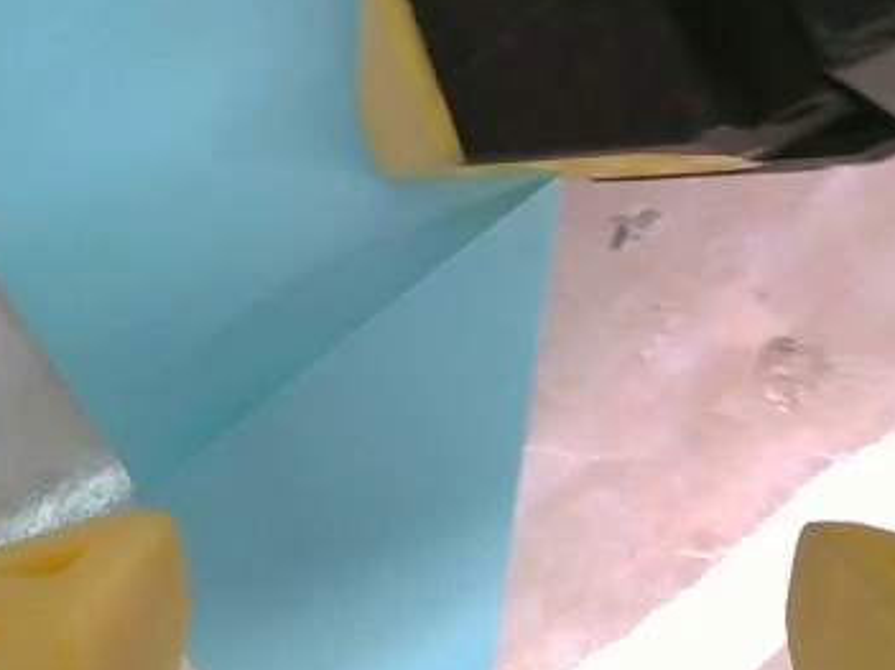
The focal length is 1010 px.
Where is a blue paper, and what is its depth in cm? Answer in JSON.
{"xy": [108, 62], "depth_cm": 18.8}
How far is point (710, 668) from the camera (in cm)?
18.9
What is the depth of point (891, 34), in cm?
9.9
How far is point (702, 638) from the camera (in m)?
0.19
